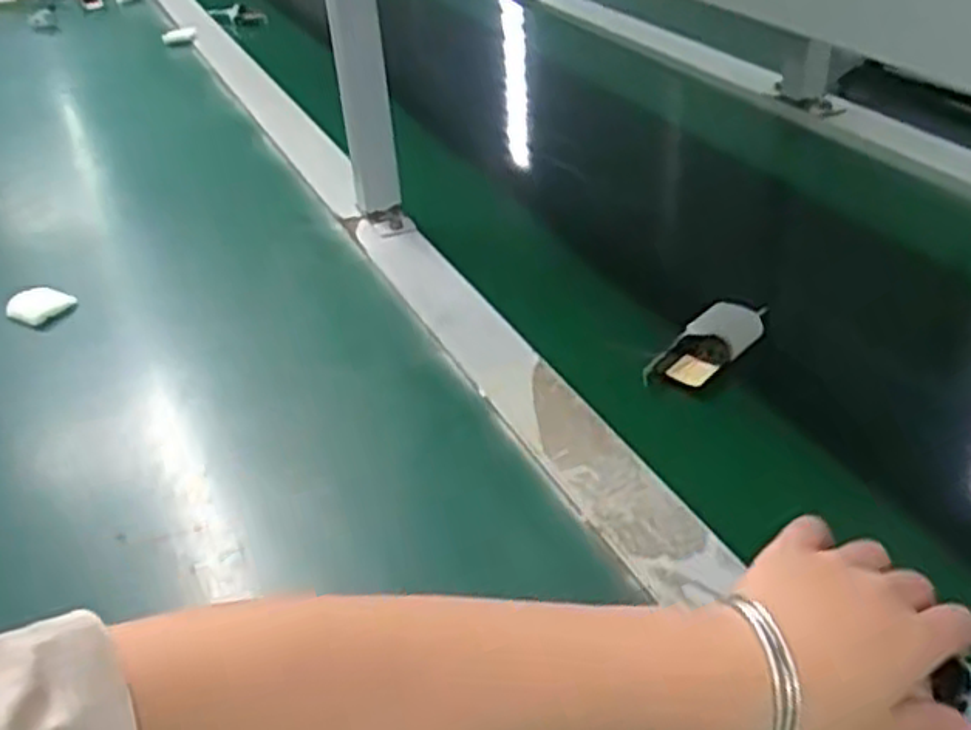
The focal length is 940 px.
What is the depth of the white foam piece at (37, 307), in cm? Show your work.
Endpoints: (8, 318), (73, 295)
Actual size ~ 5.0 cm
Size in pixels = sqrt((73 - 8)**2 + (318 - 295)**2) = 69 px
Depth = focal length * actual size / size in pixels = 940 * 5.0 / 69 = 68.1 cm
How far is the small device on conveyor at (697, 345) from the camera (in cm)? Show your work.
Endpoints: (646, 385), (746, 304)
Actual size ~ 8.1 cm
Size in pixels = sqrt((746 - 646)**2 + (385 - 304)**2) = 129 px
Depth = focal length * actual size / size in pixels = 940 * 8.1 / 129 = 59.0 cm
